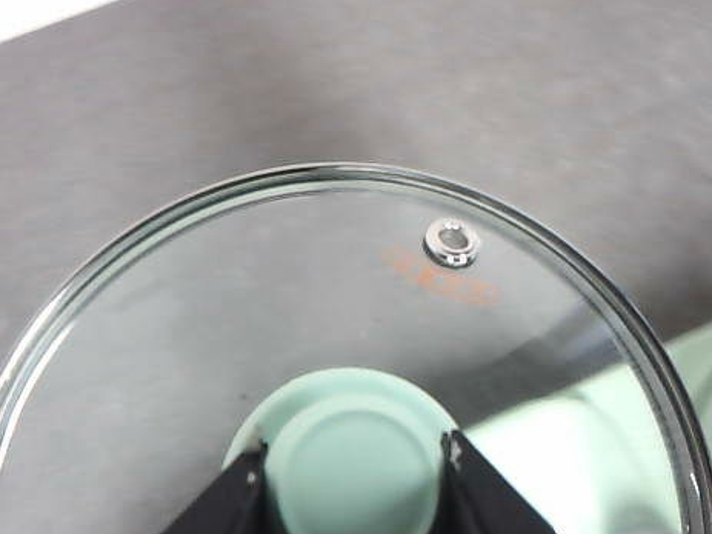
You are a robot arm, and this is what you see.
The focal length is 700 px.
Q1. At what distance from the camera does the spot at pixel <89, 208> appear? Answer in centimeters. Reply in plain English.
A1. The estimated depth of the spot at pixel <89, 208> from the camera is 43.9 cm.

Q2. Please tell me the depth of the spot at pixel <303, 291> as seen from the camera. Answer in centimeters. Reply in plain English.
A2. Along the camera's viewing axis, the spot at pixel <303, 291> is 16.7 cm out.

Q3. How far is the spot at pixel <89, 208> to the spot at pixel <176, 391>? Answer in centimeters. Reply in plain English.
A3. The real-world distance between the spot at pixel <89, 208> and the spot at pixel <176, 391> is approximately 13.8 cm.

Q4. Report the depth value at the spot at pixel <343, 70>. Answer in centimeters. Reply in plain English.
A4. The estimated depth of the spot at pixel <343, 70> from the camera is 47.2 cm.

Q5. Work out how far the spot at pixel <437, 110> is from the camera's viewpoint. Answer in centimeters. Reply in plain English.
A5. The depth of the spot at pixel <437, 110> is 45.8 cm.

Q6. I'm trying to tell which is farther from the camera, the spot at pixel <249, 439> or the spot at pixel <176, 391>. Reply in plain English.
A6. Of the spot at pixel <249, 439> and the spot at pixel <176, 391>, the camera is farther from the spot at pixel <176, 391>.

